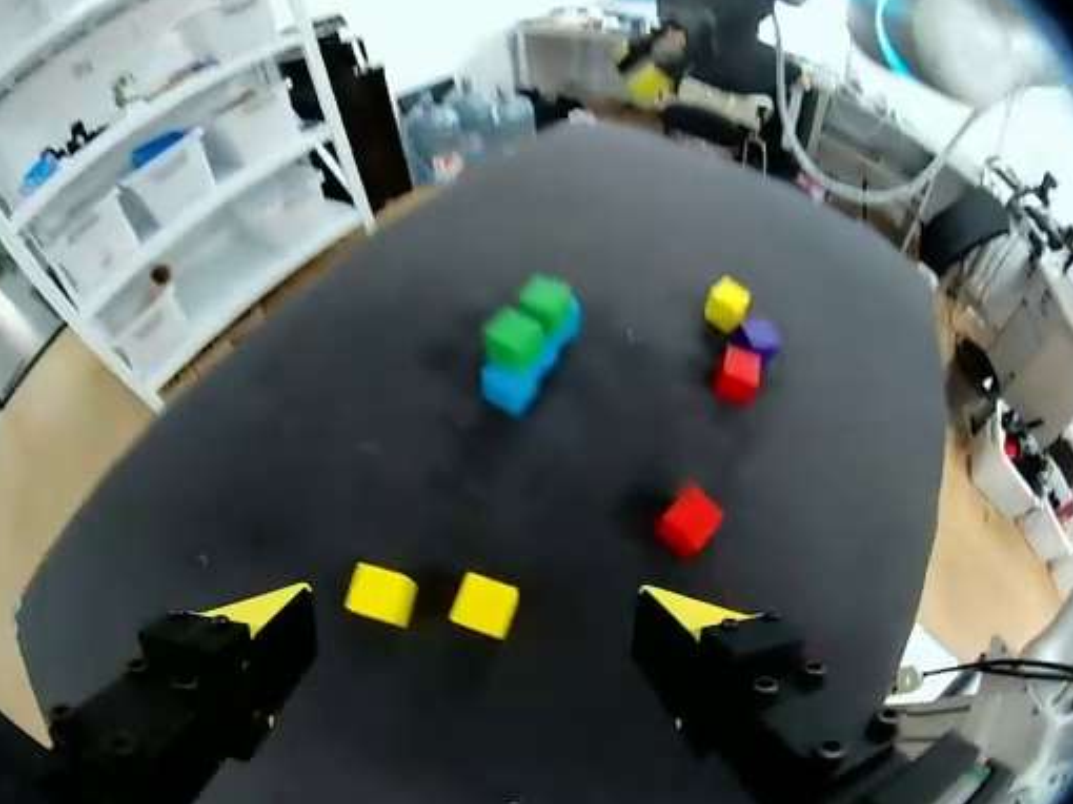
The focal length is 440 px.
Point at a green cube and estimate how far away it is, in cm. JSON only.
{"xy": [516, 337], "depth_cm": 29.6}
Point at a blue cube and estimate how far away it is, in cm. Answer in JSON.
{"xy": [505, 388], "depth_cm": 31.5}
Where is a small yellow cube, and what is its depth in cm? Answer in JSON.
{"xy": [726, 306], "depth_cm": 33.3}
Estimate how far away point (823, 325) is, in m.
0.344
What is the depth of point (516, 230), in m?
0.461
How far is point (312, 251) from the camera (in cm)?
150.7
